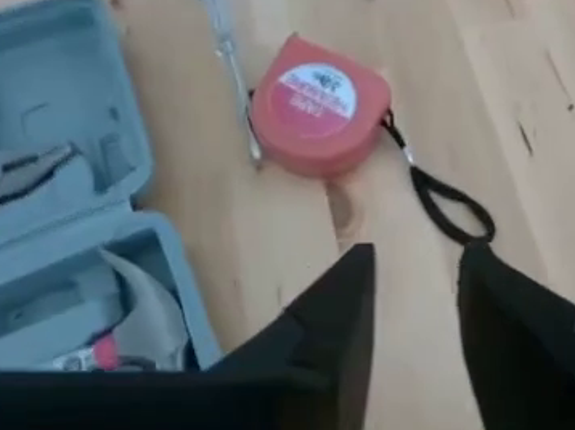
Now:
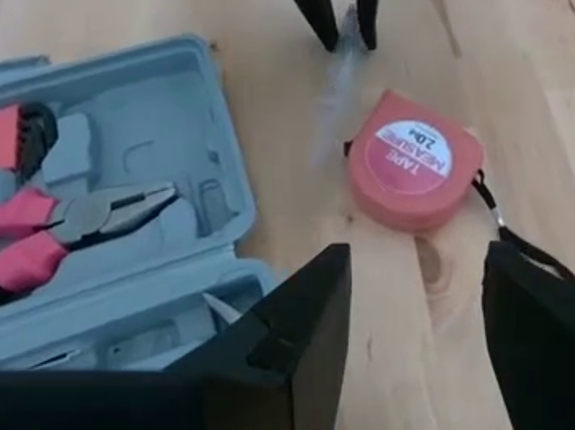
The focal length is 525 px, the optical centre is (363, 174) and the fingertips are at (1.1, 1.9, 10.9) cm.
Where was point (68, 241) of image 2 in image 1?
out of view
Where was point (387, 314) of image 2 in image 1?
[297, 260]
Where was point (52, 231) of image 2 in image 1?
out of view
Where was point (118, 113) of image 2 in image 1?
[11, 74]
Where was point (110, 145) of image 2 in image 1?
[5, 107]
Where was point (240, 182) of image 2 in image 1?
[138, 136]
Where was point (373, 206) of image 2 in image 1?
[278, 152]
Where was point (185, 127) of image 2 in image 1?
[84, 84]
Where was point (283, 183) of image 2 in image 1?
[189, 136]
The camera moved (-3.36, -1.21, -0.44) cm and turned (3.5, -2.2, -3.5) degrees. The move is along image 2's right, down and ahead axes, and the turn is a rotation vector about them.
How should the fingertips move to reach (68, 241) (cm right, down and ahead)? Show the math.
Match in image 1: out of view, so can't triangulate
Depth by eye ~ 22.5 cm
Right of the camera ~ -12.8 cm
Down from the camera ~ 2.9 cm
From the fingertips = (right, down, depth) - fingertips = (-12.8, 2.9, 22.5) - (1.1, 1.9, 10.9) = (-13.9, 1.0, 11.6) cm
If I closed now, would that point be between the fingertips? no
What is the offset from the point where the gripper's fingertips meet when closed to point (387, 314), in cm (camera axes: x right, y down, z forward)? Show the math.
Match in image 1: (297, 260)
Lens distortion: small
With the camera's turn undone = (297, 260) rotated by (-3.5, 2.2, 3.5) degrees = (311, 289)
Parallax in x = 311 - 387 = -76 px
Pixels from centre = 311 - 363 = -52 px
Depth = (focal length * move right - pixels from centre * move ahead) / parallax = (525 * (-3.36) - (-52) * (-0.44)) / (-76) = (-1764 - 22.88) / (-76) = -1786.88 / (-76) = 23.5 cm
Right of the camera = (x - centre x) * depth / focal length = (387 - 363) * 23.5 / 525 = 1.1 cm
Down from the camera = (y - centre y) * depth / focal length = (314 - 174) * 23.5 / 525 = 6.3 cm
From the fingertips = (right, down, depth) - fingertips = (1.1, 6.3, 23.5) - (1.1, 1.9, 10.9) = (0.0, 4.4, 12.6) cm
If I closed now, would that point be between the fingertips? no
